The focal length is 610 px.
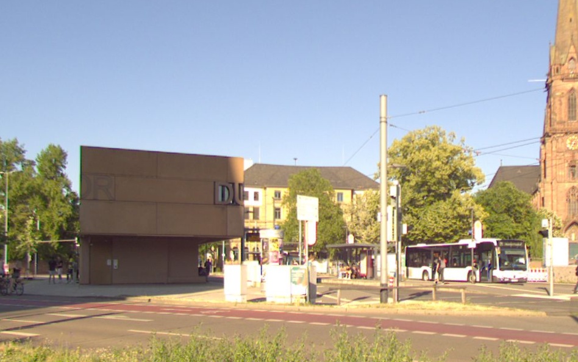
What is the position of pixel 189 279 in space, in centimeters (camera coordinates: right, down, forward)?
(-629, 614, 3899)

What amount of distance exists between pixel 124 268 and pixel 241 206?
8.16 metres

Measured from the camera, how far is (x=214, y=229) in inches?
1431

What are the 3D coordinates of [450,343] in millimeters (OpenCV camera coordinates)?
(2976, 2891, 10746)

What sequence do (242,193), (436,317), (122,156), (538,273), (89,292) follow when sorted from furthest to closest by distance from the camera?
(538,273)
(242,193)
(122,156)
(89,292)
(436,317)

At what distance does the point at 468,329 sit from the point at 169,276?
28.9 metres

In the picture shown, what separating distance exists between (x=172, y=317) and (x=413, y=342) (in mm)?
7924

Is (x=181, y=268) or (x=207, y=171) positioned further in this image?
(x=181, y=268)

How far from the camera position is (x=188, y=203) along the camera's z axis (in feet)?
118

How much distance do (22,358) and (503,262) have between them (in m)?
34.0

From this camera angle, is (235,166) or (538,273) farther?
(538,273)

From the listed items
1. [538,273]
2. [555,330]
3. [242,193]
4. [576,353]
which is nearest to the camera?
[576,353]

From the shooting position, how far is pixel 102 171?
34825 mm

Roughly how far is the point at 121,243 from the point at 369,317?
83.4ft

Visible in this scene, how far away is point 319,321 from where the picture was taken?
48.5 feet

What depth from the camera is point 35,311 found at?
794 inches

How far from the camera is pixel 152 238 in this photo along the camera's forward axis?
35.5 m

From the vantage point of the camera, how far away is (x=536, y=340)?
1109 centimetres

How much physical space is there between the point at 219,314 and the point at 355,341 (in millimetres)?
6787

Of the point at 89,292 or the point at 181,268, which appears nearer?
the point at 89,292

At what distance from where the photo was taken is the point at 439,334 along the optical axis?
1226 cm

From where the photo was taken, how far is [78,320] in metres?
16.1

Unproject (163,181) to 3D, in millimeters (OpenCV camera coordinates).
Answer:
(-7100, 101, 35798)
